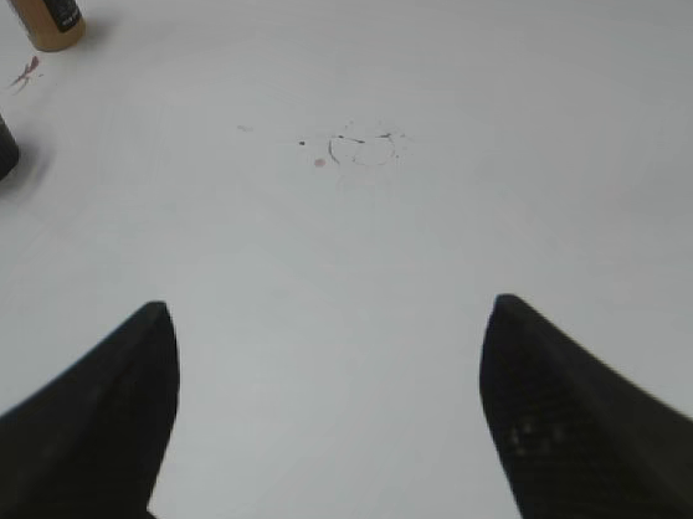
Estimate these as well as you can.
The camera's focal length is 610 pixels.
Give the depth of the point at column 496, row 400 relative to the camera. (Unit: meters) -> about 0.116 m
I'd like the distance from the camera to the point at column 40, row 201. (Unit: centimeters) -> about 43.8 cm
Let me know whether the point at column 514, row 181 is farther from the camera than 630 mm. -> nope
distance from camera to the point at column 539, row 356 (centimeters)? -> about 9.7 cm
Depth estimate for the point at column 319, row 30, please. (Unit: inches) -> about 20.4 in
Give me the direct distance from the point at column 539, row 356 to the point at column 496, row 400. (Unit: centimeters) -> about 2.2 cm
